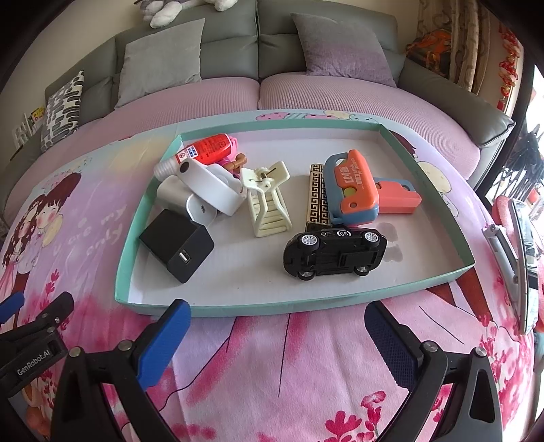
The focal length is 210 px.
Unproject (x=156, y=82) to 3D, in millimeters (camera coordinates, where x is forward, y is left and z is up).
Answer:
(548, 469, 622)

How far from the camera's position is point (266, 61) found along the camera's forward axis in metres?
0.67

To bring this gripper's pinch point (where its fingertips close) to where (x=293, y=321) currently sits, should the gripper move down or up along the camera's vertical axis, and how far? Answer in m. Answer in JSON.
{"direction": "down", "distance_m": 0.019}

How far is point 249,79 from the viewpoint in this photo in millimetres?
699

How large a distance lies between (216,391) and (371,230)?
15.4 cm

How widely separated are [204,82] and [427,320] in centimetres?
88.6

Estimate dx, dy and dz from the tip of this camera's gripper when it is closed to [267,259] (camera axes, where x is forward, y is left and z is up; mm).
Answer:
(32, 8, 22)

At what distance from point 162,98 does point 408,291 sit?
2.575 ft

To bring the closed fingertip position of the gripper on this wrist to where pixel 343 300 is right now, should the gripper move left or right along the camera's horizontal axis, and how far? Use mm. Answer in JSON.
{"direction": "right", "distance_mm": 42}

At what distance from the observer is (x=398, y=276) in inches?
5.82

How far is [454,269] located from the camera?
0.14m

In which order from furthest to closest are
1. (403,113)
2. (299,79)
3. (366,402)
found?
(299,79)
(403,113)
(366,402)

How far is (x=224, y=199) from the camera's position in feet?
0.50

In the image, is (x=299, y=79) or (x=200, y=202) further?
(x=299, y=79)

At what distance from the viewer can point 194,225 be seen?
146mm

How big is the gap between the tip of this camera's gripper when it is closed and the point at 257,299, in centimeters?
2.1

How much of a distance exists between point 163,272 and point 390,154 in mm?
299

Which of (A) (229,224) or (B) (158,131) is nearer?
(A) (229,224)

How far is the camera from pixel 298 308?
0.12 m

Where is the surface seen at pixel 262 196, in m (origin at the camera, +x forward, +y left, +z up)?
(0.150, 0.009, 0.032)

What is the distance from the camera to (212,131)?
0.795 ft

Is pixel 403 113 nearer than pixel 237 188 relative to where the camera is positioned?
No

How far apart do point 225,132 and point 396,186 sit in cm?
21.7

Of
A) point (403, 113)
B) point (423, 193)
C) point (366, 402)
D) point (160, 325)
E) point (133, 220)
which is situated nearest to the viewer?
point (160, 325)

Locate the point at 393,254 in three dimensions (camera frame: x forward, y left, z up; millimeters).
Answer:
(158, -100, -12)

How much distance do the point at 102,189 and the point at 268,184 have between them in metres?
0.28

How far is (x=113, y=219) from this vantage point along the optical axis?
0.20 m
